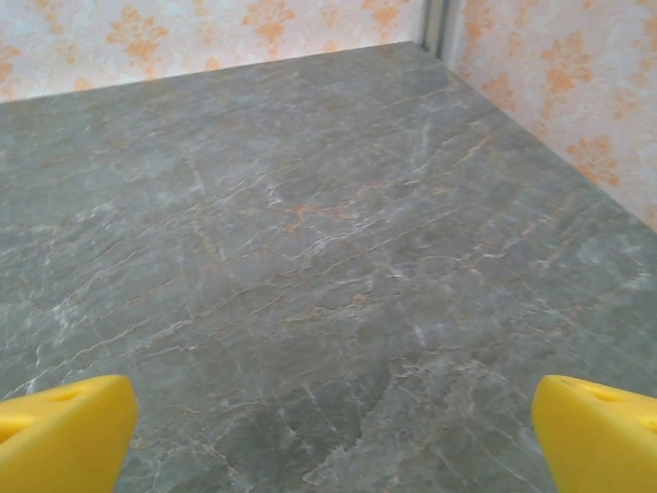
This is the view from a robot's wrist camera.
Please tell me the depth of the spot at pixel <49, 124> as seen from the camera. (Unit: inches) Reply in plain English.
I'd estimate 14.4 inches.
Please tell me the depth of the spot at pixel <503, 316> as seen from the camera. (Unit: inches) Reply in plain English.
I'd estimate 8.2 inches.
Please tell me the depth of the spot at pixel <280, 175> as seen from the camera. (Unit: inches) Reply in plain English.
I'd estimate 11.8 inches.
Please tell me the depth of the spot at pixel <408, 261> as seen from the camera. (Unit: inches) Reply in plain English.
I'd estimate 9.4 inches.
Please tell me the depth of the spot at pixel <386, 84> as seen from the camera. (Unit: inches) Reply in plain English.
I'd estimate 15.9 inches.
Please tell me the depth of the spot at pixel <109, 299> as seen from the camera. (Unit: inches) Reply in plain English.
I'd estimate 8.8 inches.
What's the distance from my viewpoint to the spot at pixel <445, 180> (inches)? Reply in plain English.
Roughly 11.5 inches.
Based on this photo, what's the distance between the spot at pixel <109, 299> and the spot at pixel <445, 180> (inches)? Reply in plain English.
~9.1 inches
